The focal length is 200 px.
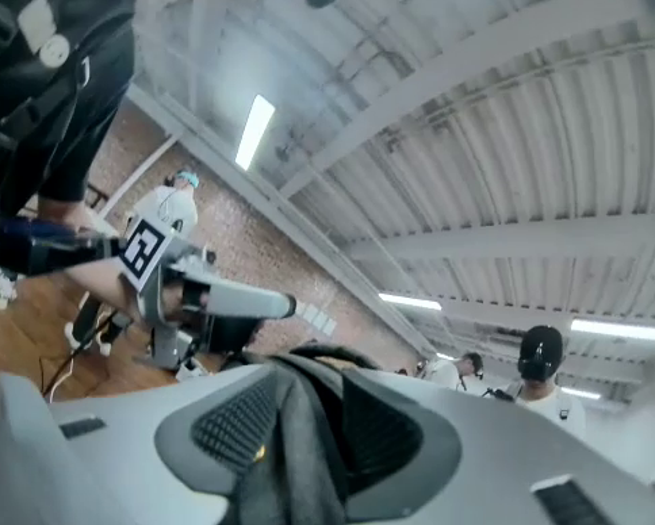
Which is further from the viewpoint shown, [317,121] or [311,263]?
[311,263]

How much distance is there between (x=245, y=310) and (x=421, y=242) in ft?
8.680

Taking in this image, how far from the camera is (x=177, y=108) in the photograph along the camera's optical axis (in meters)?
2.370

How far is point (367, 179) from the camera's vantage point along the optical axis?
7.671 feet

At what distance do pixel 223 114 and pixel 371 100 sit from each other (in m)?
2.240

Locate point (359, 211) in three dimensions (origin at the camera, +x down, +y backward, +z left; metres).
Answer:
(-0.750, -2.977, -0.473)

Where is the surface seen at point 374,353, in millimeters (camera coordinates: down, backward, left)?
(2236, -4739, -1170)

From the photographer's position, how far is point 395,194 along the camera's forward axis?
7.543ft

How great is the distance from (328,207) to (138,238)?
3.306m

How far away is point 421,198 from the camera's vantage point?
2.124 meters

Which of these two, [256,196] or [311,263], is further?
[311,263]

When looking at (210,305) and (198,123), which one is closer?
(210,305)

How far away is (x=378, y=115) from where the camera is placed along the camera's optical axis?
1350 millimetres

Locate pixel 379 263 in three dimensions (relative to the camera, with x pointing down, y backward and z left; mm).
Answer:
(11, -3716, -956)

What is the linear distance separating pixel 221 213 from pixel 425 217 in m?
3.130

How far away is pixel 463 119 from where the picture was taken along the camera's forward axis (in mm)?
1226

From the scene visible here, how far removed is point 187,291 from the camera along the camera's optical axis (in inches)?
6.30

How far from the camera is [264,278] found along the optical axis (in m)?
3.555

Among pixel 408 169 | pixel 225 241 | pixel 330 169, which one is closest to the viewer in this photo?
pixel 408 169

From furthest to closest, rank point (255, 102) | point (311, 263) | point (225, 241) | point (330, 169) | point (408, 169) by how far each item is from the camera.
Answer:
point (311, 263), point (225, 241), point (330, 169), point (408, 169), point (255, 102)

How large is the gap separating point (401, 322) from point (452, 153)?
4.069 meters

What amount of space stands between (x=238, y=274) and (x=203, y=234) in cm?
90.1

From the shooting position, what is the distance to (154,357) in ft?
0.497
